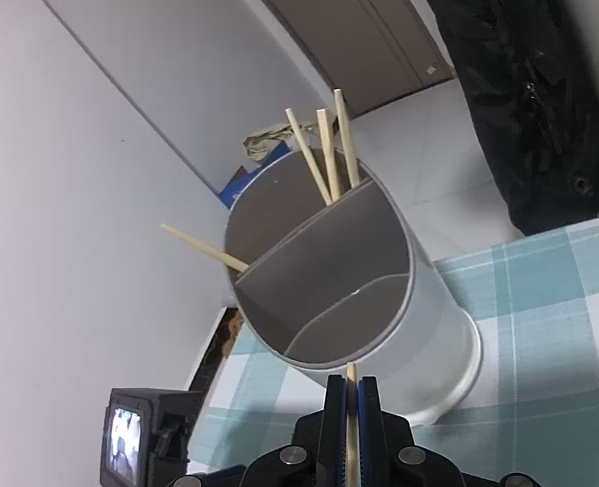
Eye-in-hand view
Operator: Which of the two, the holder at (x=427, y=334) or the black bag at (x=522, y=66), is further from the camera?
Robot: the black bag
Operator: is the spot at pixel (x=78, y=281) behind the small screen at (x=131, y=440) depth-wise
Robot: yes
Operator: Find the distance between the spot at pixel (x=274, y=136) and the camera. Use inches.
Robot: roughly 61.5 in
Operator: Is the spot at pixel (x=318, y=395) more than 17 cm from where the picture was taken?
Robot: yes
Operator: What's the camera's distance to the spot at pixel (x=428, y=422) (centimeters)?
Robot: roughly 19.1 cm
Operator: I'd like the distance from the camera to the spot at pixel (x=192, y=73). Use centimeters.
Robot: roughly 154.8 cm
